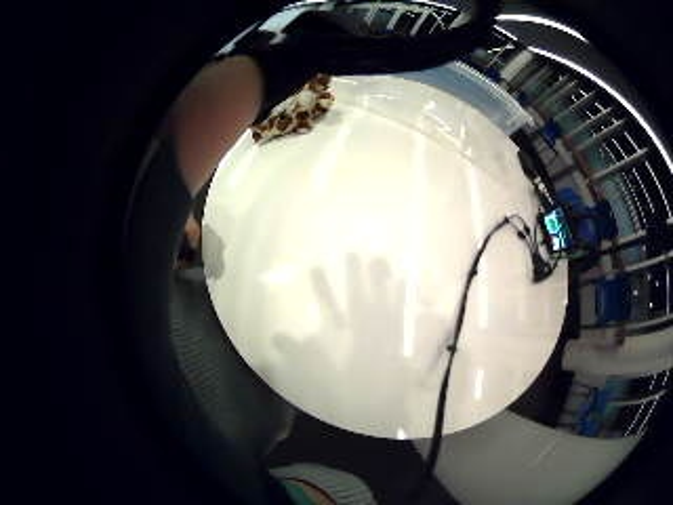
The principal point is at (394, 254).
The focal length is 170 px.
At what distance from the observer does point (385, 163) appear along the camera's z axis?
265 millimetres

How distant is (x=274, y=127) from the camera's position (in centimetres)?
19.9

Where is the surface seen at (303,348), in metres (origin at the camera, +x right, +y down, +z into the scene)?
(-0.107, 0.110, 0.165)

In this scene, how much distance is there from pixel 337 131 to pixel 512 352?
0.542 meters

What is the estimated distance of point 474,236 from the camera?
0.936 ft

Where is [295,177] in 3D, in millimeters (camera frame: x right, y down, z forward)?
(-146, -113, 211)

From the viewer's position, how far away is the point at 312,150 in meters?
0.231

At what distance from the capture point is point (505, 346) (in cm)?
25.0

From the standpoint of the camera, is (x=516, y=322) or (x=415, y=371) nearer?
(x=415, y=371)

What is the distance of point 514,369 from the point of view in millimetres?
245

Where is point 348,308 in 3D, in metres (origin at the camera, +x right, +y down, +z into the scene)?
(-0.055, 0.064, 0.194)

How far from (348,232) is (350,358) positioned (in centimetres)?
15.8

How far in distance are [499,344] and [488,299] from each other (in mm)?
90

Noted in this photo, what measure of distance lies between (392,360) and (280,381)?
0.487 ft

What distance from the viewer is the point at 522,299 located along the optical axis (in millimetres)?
294

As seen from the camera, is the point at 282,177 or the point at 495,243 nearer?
the point at 282,177

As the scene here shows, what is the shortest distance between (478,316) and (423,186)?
0.770ft

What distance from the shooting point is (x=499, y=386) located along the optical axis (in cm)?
22.4

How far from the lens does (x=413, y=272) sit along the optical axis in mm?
231

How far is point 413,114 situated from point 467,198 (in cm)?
26.3
